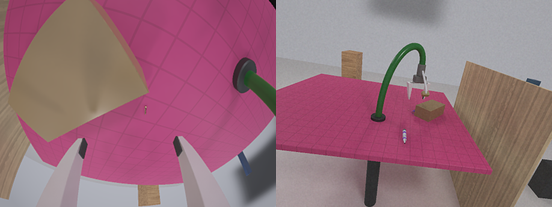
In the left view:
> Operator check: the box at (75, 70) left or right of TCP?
left
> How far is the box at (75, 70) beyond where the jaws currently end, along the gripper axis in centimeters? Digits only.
2.4
